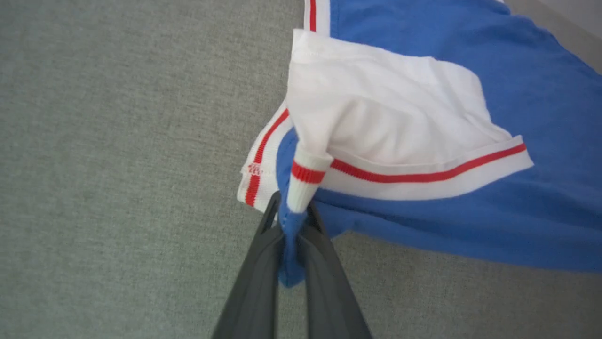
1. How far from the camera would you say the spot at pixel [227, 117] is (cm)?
13.9 centimeters.
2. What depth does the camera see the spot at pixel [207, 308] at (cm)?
12.7 centimeters.
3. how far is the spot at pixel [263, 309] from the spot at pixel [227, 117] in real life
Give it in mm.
110 millimeters.
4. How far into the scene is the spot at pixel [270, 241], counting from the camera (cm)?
7.3 centimeters.
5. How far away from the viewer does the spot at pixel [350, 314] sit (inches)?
2.1 inches.
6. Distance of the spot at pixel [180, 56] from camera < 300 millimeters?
Yes.
